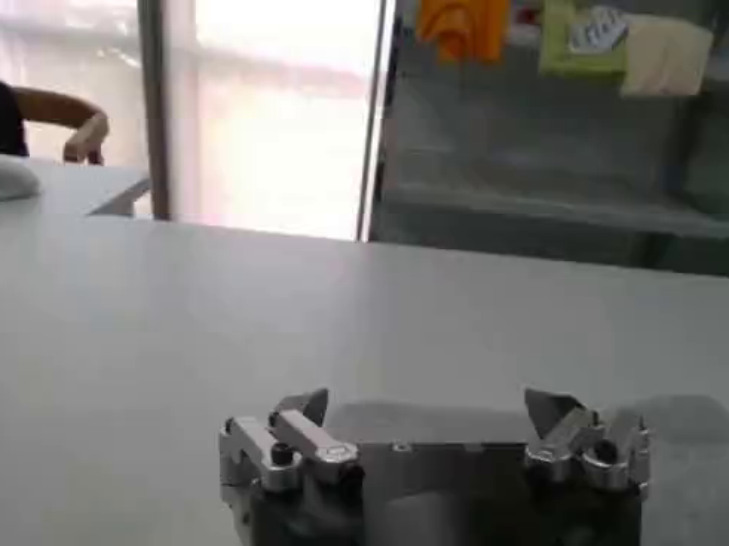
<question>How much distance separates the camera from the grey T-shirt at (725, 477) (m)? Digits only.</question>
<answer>0.29</answer>
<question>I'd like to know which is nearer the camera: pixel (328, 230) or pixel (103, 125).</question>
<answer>pixel (103, 125)</answer>
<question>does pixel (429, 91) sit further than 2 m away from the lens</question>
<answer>No.</answer>
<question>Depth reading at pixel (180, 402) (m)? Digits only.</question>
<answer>0.31</answer>
